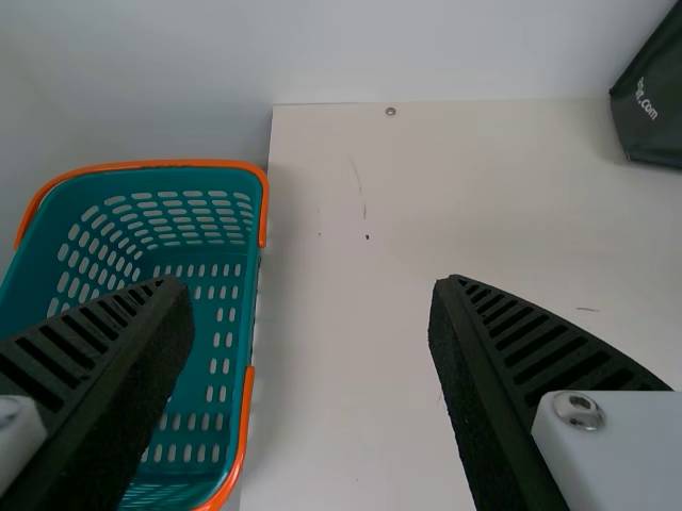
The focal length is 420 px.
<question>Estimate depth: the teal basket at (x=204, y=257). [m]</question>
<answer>Roughly 0.641 m.</answer>
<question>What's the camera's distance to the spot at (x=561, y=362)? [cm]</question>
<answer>It's roughly 8.2 cm from the lens.</answer>
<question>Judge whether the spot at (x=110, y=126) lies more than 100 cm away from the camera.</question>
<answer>no</answer>
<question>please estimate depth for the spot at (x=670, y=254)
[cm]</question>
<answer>Looks like 47.8 cm.</answer>
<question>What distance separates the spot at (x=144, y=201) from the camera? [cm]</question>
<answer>I'd estimate 54.5 cm.</answer>
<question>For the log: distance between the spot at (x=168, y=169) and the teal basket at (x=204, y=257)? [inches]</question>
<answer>Looks like 6.8 in.</answer>
